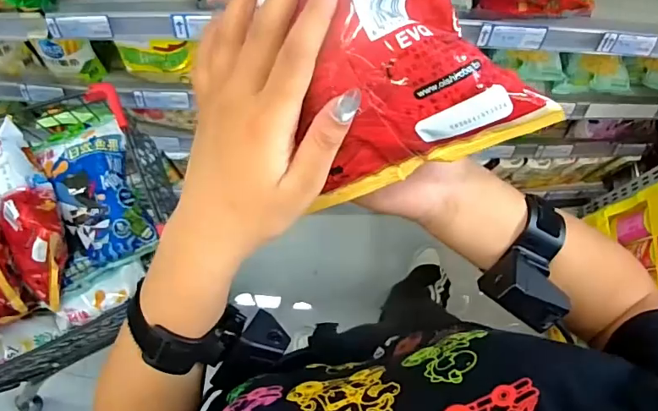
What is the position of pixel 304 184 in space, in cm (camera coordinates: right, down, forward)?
(-1.2, -1.0, 26.3)

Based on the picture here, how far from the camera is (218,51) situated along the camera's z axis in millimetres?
266

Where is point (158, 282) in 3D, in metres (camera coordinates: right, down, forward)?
(-0.100, 0.049, 0.299)

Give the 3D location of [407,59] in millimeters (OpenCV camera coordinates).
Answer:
(37, -68, 237)

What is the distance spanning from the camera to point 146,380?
0.318 meters

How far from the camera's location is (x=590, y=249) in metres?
0.345

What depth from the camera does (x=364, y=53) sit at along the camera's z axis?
24.0 cm

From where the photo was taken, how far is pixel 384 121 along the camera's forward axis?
25.8cm

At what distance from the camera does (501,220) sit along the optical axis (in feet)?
1.140

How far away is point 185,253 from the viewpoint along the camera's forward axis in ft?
0.920

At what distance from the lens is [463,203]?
340mm

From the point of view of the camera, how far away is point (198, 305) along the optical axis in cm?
30.1
